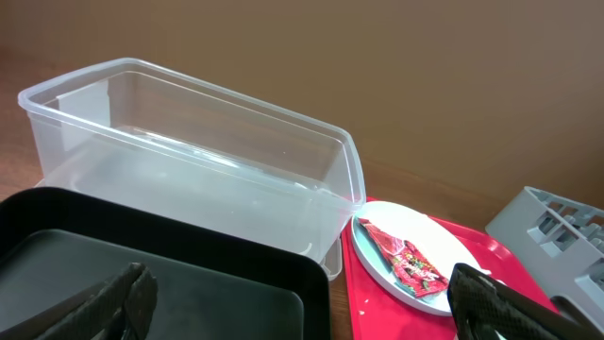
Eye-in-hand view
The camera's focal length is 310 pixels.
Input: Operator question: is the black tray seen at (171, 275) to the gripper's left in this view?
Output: Yes.
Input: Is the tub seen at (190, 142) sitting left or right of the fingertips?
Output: left
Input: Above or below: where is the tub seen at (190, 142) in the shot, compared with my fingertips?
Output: Above.
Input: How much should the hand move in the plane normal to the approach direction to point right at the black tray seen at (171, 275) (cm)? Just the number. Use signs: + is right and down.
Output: [-11.6, 12.9]
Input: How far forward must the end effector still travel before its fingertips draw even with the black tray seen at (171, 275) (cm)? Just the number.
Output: 13.0
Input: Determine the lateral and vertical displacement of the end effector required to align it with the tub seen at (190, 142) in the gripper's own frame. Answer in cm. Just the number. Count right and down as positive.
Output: [-16.2, 8.4]
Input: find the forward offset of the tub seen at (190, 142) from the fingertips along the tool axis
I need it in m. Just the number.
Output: 0.342
